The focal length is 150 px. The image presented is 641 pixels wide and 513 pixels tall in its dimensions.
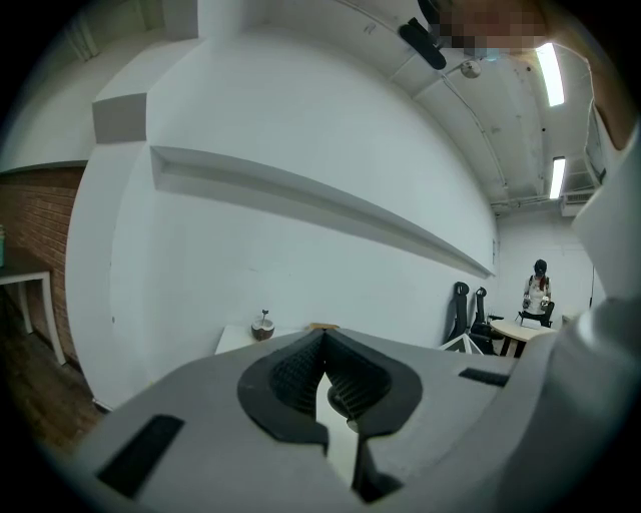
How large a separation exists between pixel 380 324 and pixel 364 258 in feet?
1.683

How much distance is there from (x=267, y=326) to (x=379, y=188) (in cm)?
90.7

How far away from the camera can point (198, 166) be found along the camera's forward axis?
56.5 centimetres

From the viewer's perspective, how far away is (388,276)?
101.7 centimetres

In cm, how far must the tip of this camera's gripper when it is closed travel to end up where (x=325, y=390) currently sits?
43.8

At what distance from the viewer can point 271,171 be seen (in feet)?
1.999

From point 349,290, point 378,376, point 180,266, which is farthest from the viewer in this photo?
point 349,290

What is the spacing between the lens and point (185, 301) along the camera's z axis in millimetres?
563

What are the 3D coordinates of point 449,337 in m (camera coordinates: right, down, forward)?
(1.713, 1.113, 1.527)

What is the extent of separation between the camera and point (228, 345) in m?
0.481

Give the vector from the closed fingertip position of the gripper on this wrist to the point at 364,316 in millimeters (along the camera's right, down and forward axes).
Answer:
(271, 355, 833)

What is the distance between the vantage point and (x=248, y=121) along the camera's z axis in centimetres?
51.6

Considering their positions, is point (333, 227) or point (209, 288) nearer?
point (209, 288)

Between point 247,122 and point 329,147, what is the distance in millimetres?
408

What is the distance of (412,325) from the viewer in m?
1.159

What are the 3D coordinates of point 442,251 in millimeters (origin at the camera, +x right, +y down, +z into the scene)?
(1255, -28, 1337)

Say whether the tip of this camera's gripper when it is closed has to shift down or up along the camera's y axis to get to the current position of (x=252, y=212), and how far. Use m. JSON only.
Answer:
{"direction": "up", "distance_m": 0.258}

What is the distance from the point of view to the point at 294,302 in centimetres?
77.0

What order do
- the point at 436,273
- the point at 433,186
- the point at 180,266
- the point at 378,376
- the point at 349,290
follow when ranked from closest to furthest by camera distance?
the point at 378,376 → the point at 180,266 → the point at 349,290 → the point at 433,186 → the point at 436,273

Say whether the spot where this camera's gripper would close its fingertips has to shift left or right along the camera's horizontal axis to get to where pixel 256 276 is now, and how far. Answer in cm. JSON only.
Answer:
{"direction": "left", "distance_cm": 32.4}

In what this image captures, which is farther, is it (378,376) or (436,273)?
(436,273)

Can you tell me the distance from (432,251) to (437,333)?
980 millimetres

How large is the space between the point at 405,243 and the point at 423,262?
0.305 meters

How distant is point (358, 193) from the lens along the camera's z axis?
0.734 metres

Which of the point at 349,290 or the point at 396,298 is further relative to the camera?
the point at 396,298

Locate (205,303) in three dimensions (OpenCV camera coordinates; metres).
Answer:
(-0.556, 0.232, 0.603)

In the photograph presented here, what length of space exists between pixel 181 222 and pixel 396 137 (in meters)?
1.442
